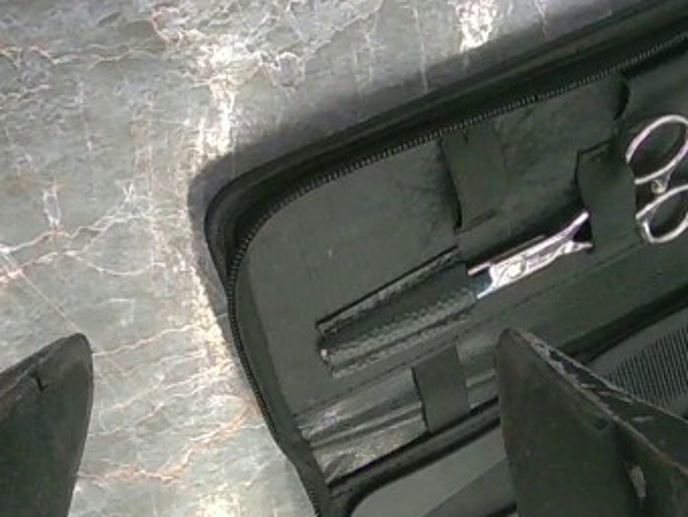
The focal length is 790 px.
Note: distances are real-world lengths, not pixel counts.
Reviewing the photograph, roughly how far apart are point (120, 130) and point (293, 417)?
11.3 centimetres

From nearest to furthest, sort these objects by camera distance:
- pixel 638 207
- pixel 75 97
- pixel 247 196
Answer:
pixel 75 97
pixel 247 196
pixel 638 207

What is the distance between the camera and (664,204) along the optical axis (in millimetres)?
293

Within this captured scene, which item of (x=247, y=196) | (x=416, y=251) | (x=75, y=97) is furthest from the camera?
(x=416, y=251)

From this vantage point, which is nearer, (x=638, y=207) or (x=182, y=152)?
(x=182, y=152)

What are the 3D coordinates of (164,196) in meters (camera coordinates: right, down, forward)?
(-0.052, -0.018, 0.226)

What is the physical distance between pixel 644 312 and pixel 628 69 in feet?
0.33

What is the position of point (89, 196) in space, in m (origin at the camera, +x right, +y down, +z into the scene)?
(-0.071, -0.017, 0.217)

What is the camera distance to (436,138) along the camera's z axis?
9.45 inches

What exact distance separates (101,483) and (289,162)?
0.12 m

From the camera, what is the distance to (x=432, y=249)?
261 mm

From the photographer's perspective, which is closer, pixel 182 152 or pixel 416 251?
pixel 182 152

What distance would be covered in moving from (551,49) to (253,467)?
0.562 feet

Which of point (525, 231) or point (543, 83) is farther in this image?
point (525, 231)

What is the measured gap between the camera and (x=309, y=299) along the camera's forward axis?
9.80 inches

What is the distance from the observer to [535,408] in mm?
126

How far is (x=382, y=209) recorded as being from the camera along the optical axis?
9.63 inches

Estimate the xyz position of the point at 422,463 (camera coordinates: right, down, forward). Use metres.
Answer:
(0.028, 0.075, 0.290)

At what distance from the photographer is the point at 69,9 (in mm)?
196

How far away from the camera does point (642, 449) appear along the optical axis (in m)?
0.09

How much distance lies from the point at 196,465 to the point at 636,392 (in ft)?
0.56

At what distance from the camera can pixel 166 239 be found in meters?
0.23

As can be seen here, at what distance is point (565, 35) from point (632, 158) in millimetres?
50
